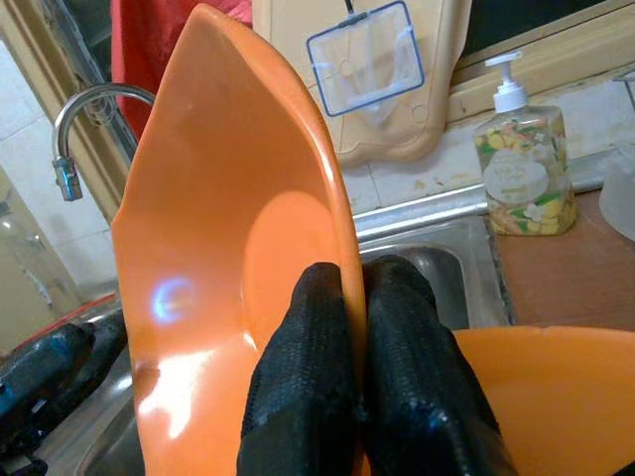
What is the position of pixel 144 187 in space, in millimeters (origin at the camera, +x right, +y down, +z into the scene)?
(-95, -26, 218)

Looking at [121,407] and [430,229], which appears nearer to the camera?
[121,407]

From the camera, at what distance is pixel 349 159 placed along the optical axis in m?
0.56

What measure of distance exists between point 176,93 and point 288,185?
0.193ft

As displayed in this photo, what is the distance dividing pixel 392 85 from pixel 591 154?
24.8cm

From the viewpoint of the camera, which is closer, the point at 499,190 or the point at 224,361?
the point at 224,361

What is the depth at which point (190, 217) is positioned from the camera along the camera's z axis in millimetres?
217

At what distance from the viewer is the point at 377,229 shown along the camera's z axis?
56.2 centimetres

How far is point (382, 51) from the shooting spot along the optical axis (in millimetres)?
472

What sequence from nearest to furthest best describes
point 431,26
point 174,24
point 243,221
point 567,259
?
1. point 243,221
2. point 567,259
3. point 431,26
4. point 174,24

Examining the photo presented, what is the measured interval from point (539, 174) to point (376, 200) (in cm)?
24.4

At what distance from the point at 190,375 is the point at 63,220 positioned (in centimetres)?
76.3

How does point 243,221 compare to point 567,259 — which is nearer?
point 243,221

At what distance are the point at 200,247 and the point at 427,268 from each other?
0.33 m

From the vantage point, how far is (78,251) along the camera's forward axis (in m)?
0.84

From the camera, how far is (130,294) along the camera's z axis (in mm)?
240

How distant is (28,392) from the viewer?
0.661ft

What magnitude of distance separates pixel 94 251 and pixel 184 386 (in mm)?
729

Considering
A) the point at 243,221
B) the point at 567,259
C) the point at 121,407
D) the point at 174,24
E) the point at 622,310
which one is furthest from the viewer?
the point at 174,24

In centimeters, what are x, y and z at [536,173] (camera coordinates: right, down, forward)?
(21.1, -5.9, 38.0)

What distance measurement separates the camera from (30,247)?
80.8 centimetres

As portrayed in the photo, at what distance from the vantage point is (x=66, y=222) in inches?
32.43

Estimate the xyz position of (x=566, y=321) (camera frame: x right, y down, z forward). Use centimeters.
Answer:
(17.8, 6.2, 28.3)
